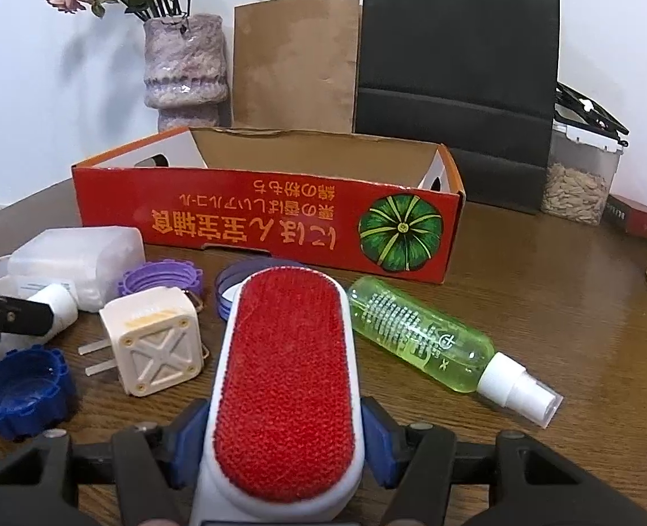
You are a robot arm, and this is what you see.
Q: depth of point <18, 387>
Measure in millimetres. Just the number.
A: 166
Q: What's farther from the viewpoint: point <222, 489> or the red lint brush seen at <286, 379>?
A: red lint brush seen at <286, 379>
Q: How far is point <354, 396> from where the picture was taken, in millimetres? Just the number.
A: 131
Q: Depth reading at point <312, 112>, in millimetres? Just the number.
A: 564
